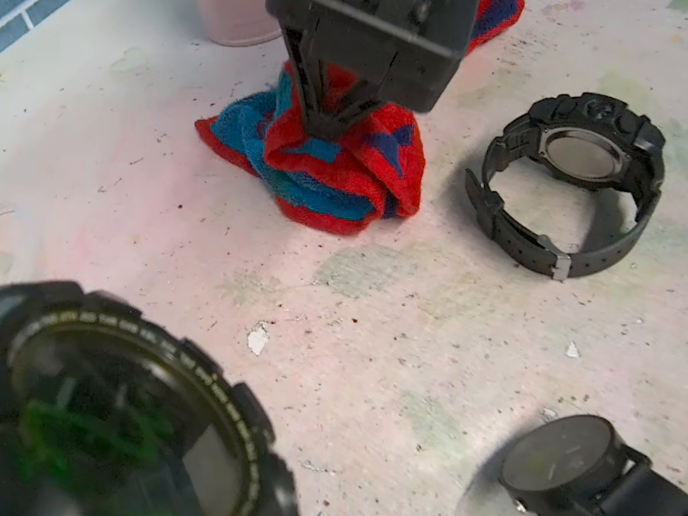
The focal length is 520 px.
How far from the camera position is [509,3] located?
359mm

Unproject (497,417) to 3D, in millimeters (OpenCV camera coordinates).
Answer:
(58, 59, 227)

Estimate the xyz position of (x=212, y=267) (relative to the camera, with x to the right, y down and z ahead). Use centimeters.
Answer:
(-7.3, 0.5, 27.3)

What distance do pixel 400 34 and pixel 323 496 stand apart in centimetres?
15.9

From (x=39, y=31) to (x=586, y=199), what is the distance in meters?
0.473

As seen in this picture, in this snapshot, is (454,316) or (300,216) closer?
(454,316)

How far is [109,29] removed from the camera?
434 mm

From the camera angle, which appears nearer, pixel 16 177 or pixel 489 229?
pixel 489 229

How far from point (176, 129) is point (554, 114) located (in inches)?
8.92

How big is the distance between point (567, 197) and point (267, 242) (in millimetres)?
154

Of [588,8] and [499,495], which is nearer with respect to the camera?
[499,495]

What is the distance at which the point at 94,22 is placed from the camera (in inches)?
17.52

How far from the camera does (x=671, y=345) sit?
9.54 inches

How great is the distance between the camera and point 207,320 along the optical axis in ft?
0.836

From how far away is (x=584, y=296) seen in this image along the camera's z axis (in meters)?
0.257

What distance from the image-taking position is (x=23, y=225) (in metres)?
0.300

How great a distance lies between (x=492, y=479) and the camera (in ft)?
0.700

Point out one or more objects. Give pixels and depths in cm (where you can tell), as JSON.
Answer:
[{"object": "table", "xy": [400, 352], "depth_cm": 24.3}, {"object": "red-and-blue towel", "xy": [328, 178], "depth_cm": 26.1}, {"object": "dial", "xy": [114, 441]}, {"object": "black sport watch", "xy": [77, 487]}]
